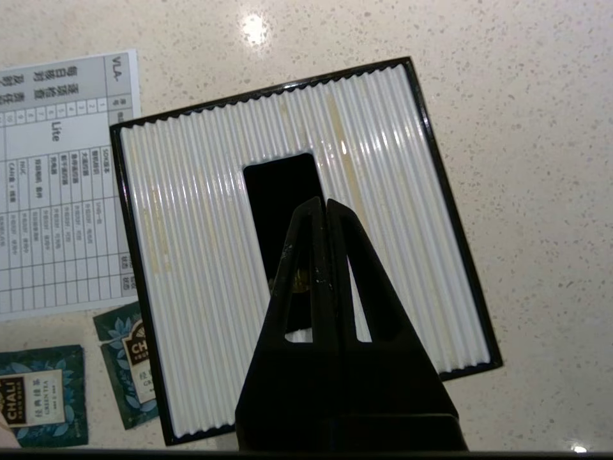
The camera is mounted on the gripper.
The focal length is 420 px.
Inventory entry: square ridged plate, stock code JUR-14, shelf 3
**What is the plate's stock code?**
JUR-14

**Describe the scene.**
A black two-fingered gripper reaches over a square, ridged white plate with a black rim, on which a dark, flat rectangular object lies. The plate sits on a pale speckled surface. To the left are a printed sheet with a table on it and two green tea packets.

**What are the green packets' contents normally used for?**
Making tea

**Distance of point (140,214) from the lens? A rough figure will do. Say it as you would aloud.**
Seventeen centimetres.

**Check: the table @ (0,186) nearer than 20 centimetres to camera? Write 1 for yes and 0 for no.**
0

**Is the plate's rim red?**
No, it's black.

